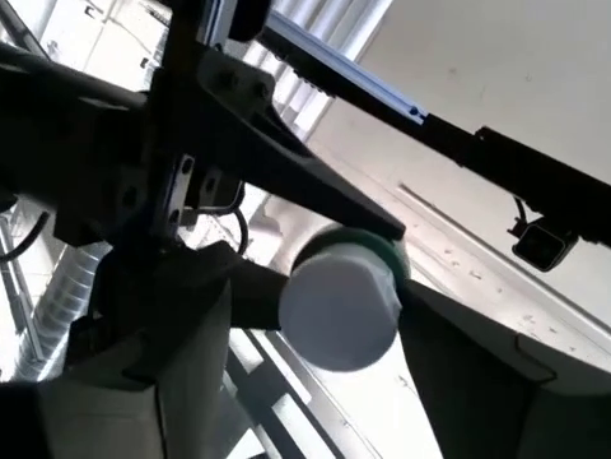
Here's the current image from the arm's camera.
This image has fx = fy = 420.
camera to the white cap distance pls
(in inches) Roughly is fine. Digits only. 4
